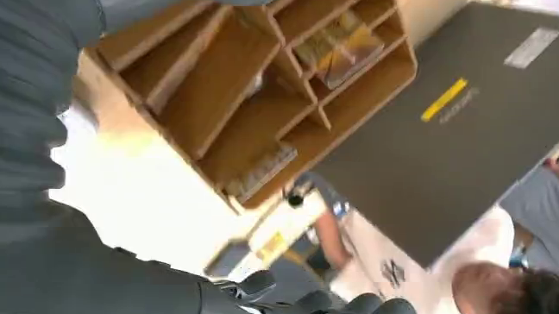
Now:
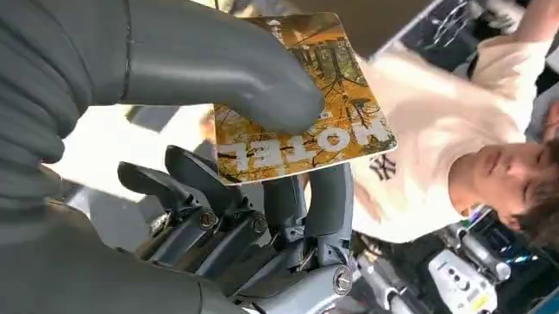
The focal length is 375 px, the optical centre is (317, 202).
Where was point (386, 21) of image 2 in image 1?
[436, 241]
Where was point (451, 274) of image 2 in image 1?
out of view
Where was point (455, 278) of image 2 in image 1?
out of view
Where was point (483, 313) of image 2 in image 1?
out of view
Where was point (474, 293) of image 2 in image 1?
out of view
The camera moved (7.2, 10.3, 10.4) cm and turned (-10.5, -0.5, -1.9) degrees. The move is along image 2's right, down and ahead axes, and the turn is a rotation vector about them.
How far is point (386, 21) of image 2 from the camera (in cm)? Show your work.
Same point in image 1: (436, 241)
Lens distortion: small
With the camera's turn undone = (436, 241) rotated by (10.5, 0.5, 1.9) degrees = (439, 176)
Parallax in y = 176 - 21 = 155 px
Pixels from centre = 176 - 202 = -26 px
Depth = (focal length · move down - pixels from centre · move ahead) / parallax = (375 · 10.3 - (-26) · 10.4) / 155 = (3862.5 - (-270.4)) / 155 = 4132.9 / 155 = 26.7 cm
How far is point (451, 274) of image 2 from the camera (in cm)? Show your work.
Same point in image 1: out of view, so can't triangulate
Estimated depth ≈ 185.9 cm
